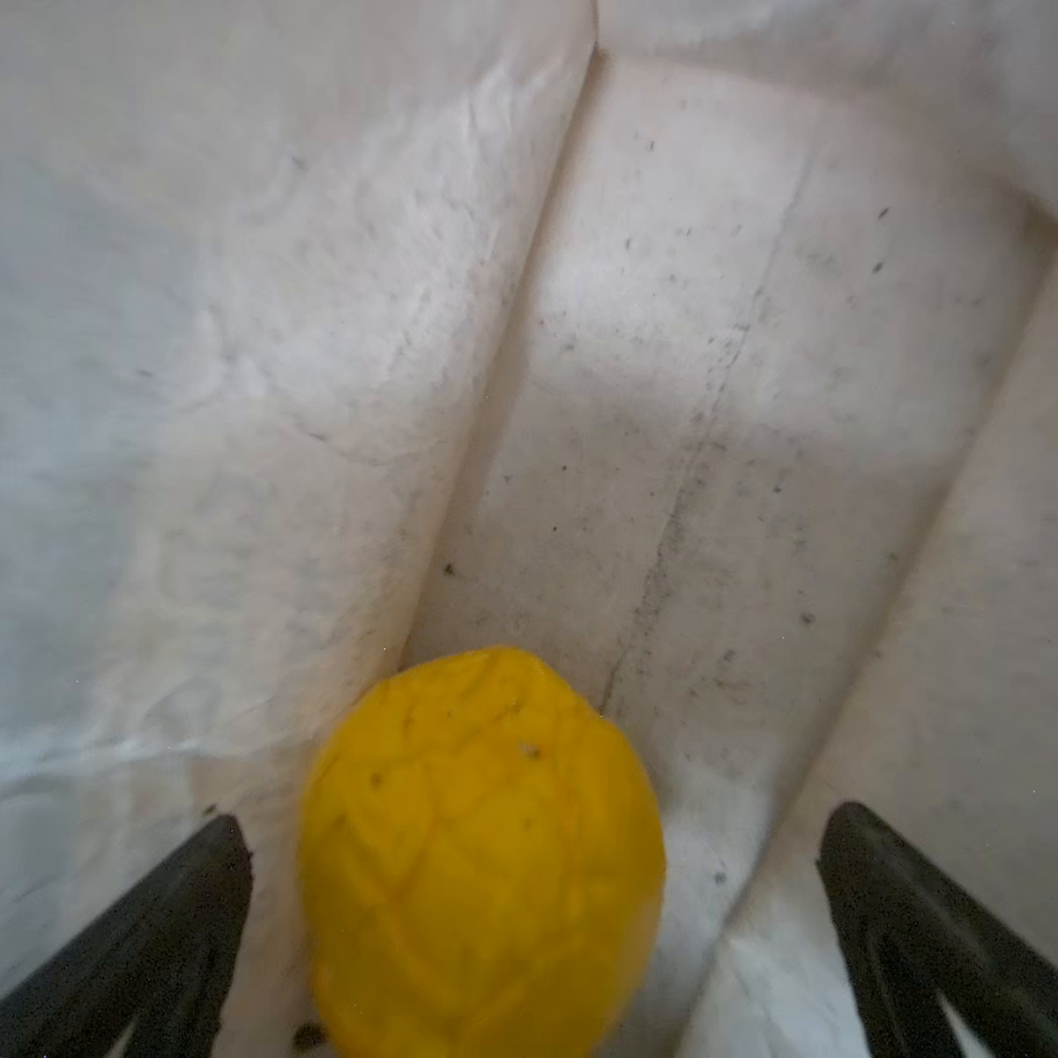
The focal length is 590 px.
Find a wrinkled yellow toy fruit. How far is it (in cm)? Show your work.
Position in the image: (480, 813)
Opposite edges: (300, 852), (663, 852)
Size in the image = 663 − 300 = 363 px
Actual size ≈ 6.2 cm
Distance = focal length × actual size / size in the image = 590 × 6.2 / 363 = 10.1 cm
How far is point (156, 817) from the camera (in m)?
0.10
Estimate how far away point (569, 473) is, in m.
0.14
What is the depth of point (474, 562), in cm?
14.4
